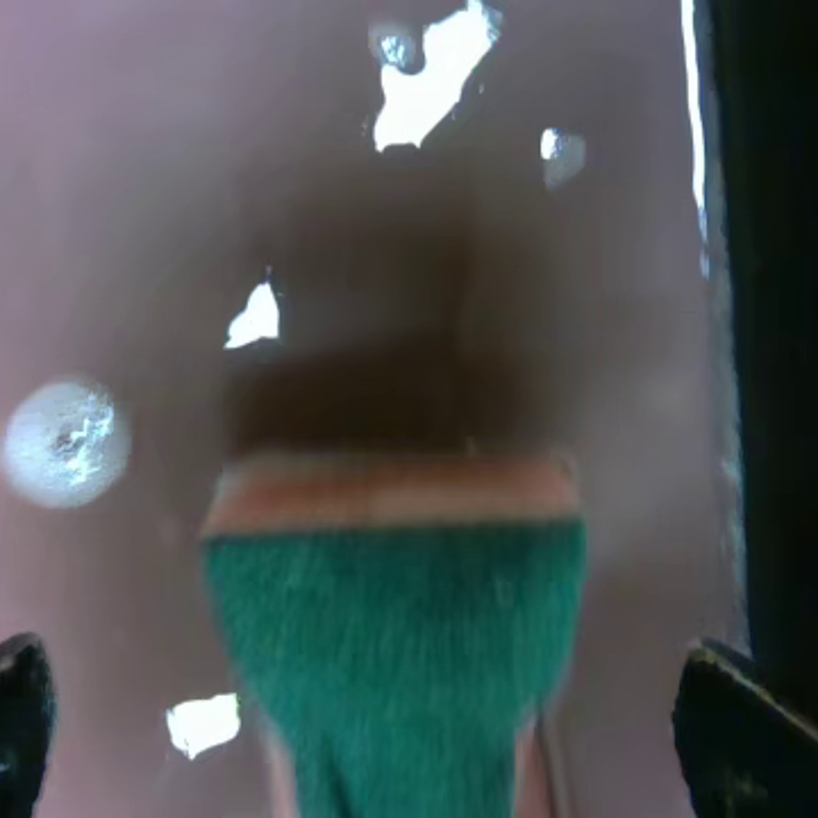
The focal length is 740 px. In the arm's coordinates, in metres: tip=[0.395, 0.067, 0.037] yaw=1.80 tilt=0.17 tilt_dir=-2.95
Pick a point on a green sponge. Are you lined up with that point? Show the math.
Green sponge: at (396, 625)
Going straight down, the gripper lands at: (360, 644)
Gap right in the picture ≈ 0.005 m
Gap up in the picture ≈ 0.003 m
Picture right, in the arm's axes = (cos(yaw), sin(yaw)) = (cos(1.80), sin(1.80)) = (-0.227, 0.974)
Picture up, in the arm's axes = (-sin(yaw), cos(yaw)) = (-0.974, -0.227)
Move = gap right * picture right + gap up * picture up = 0.005 * (-0.227, 0.974) + 0.003 * (-0.974, -0.227) = (-0.004, 0.004) m
New position = tip + move = (0.395, 0.067) + (-0.004, 0.004) = (0.391, 0.071) m
Length of the move = sqrt((-0.004)^2 + 0.004^2) = 0.006 m
Lined up (within 0.02 m)? 0.006 < 0.02, so yes
